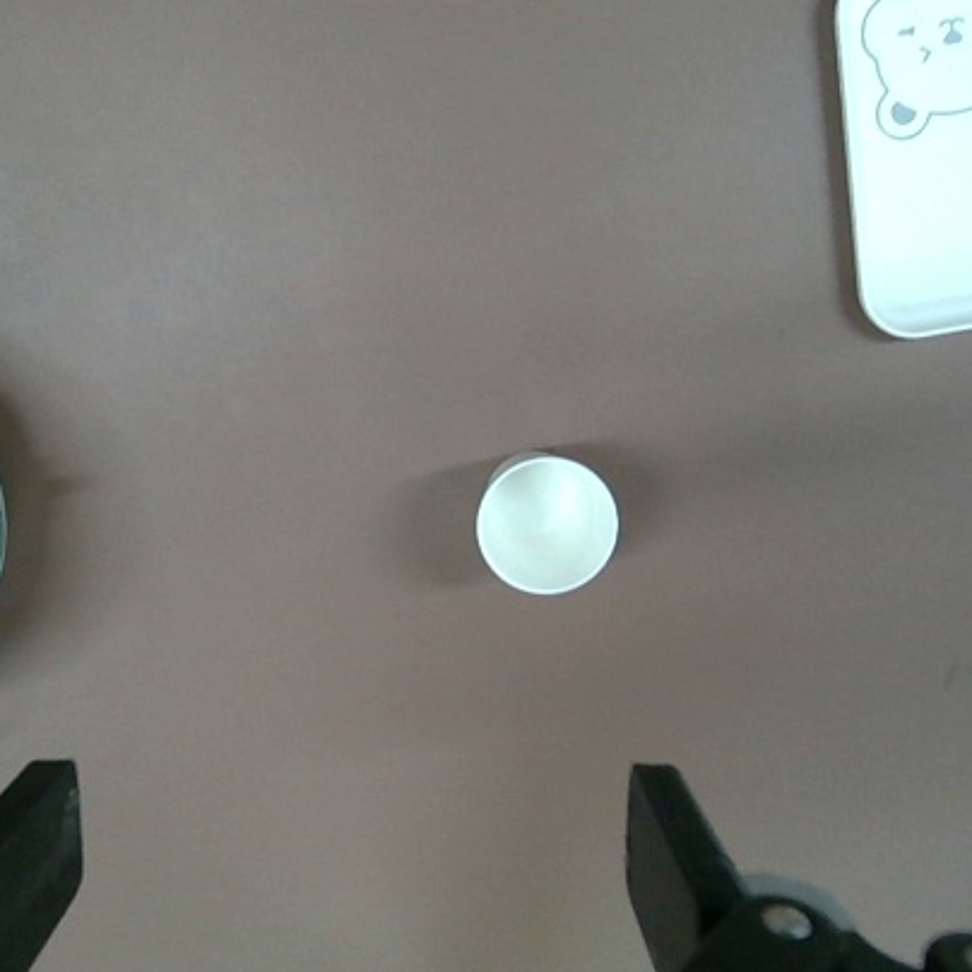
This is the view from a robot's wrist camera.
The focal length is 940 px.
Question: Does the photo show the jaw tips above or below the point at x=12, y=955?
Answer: In the photo, the jaw tips are above the point at x=12, y=955.

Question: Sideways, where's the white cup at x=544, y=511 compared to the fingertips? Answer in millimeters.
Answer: 89 mm to the right to line up with the white cup at x=544, y=511.

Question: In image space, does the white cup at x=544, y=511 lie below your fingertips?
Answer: No.

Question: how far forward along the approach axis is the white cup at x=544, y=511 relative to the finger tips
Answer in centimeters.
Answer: Roughly 39.6 cm ahead of the tips.

